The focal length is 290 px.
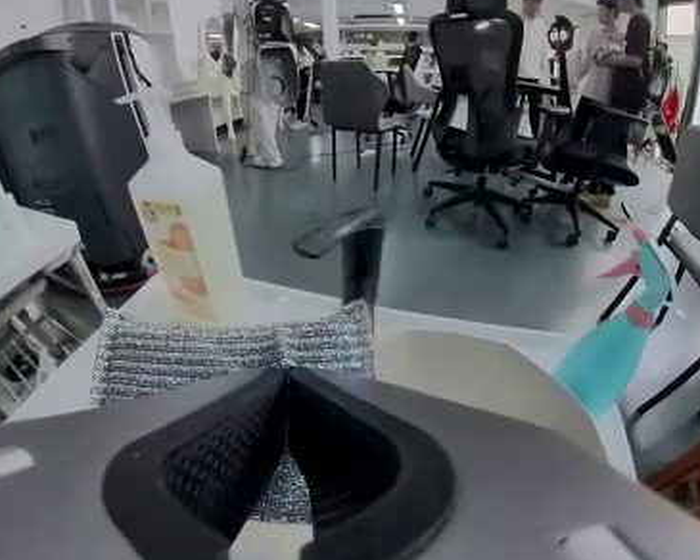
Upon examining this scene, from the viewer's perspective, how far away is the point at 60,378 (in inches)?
10.70

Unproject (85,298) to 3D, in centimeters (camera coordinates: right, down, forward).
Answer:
(-114.2, 13.6, 96.2)

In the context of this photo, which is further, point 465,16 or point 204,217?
point 465,16

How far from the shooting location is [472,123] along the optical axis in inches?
46.34

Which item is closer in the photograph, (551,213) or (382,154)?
(551,213)

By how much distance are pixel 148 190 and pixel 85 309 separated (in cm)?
115.3

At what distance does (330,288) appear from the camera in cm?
120.1

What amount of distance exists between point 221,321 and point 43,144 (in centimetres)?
102.3

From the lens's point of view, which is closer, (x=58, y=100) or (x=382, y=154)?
(x=58, y=100)

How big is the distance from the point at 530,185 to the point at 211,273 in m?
2.45

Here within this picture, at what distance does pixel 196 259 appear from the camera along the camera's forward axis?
292 millimetres

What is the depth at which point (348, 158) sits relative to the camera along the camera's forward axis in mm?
2416

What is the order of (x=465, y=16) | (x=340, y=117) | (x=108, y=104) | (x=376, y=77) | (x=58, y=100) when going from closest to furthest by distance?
(x=58, y=100), (x=108, y=104), (x=465, y=16), (x=376, y=77), (x=340, y=117)

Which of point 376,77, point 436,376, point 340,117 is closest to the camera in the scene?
point 436,376

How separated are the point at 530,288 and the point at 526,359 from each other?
108.4cm

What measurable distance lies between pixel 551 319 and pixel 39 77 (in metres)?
2.06

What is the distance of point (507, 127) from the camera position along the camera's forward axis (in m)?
1.11

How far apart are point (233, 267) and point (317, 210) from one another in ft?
4.59

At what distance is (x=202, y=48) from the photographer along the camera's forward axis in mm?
2281

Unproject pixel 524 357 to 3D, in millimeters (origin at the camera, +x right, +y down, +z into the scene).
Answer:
(197, 91, 318)

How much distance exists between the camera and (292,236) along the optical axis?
146.0 cm

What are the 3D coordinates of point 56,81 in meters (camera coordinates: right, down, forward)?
(-0.917, -0.600, 0.478)

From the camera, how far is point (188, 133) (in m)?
2.12
